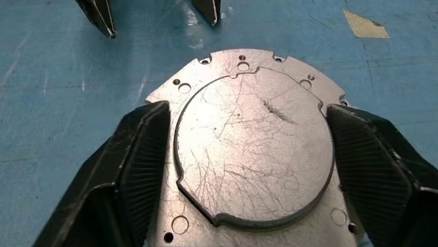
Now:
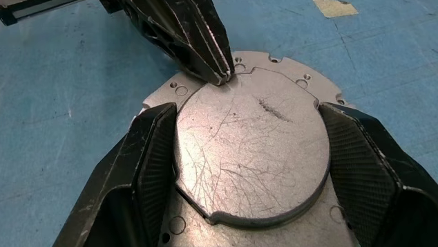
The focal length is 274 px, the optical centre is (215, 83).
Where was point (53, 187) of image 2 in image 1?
[57, 157]
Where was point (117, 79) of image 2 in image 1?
[135, 60]
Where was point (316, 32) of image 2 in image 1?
[343, 50]
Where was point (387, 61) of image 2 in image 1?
[409, 94]
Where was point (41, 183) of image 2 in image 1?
[46, 152]
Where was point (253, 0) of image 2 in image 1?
[284, 4]
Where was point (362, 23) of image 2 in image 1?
[391, 50]
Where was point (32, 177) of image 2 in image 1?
[38, 144]
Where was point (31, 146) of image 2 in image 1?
[41, 112]
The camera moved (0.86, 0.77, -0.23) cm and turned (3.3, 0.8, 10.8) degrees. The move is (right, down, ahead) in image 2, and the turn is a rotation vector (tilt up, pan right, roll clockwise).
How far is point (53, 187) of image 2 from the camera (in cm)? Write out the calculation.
In image 1: (57, 157)
Lens distortion: small
With the camera's turn undone = (57, 157) rotated by (-3.3, -0.8, -10.8) degrees = (67, 205)
Parallax in y = 205 - 187 = 18 px
Pixels from centre = 205 - 83 = 122 px
Depth = (focal length × move down - pixels from centre × move ahead) / parallax = (274 × 0.77 - 122 × (-0.23)) / 18 = (210.98 - (-28.06)) / 18 = 239.04 / 18 = 13.3 cm
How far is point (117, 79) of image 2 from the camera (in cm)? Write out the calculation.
In image 1: (135, 60)
Lens distortion: small
With the camera's turn undone = (135, 60) rotated by (-3.3, -0.8, -10.8) degrees = (130, 91)
Parallax in x = 130 - 117 = 13 px
Pixels from centre = 130 - 215 = -85 px
Depth = (focal length × move right - pixels from centre × move ahead) / parallax = (274 × 0.86 - (-85) × (-0.23)) / 13 = (235.64 - 19.55) / 13 = 216.09 / 13 = 16.6 cm
